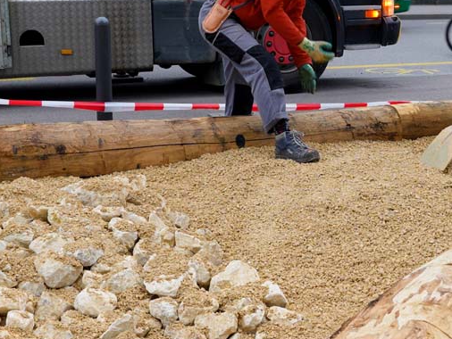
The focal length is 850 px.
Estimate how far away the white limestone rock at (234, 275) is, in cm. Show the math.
Edges: (208, 286), (259, 276)
Real size ~ 20.3 cm
Size in pixels = sqrt((259 - 208)**2 + (286 - 276)**2) = 52 px
Distance = focal length * real size / size in pixels = 850 * 20.3 / 52 = 331.8 cm
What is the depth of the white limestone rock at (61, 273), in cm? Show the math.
Edges: (35, 268), (83, 269)
Real size ~ 18.5 cm
Size in pixels = sqrt((83 - 35)**2 + (269 - 268)**2) = 48 px
Distance = focal length * real size / size in pixels = 850 * 18.5 / 48 = 327.6 cm
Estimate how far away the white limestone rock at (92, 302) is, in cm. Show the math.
Edges: (73, 303), (117, 302)
Real size ~ 16.1 cm
Size in pixels = sqrt((117 - 73)**2 + (303 - 302)**2) = 44 px
Distance = focal length * real size / size in pixels = 850 * 16.1 / 44 = 311.0 cm
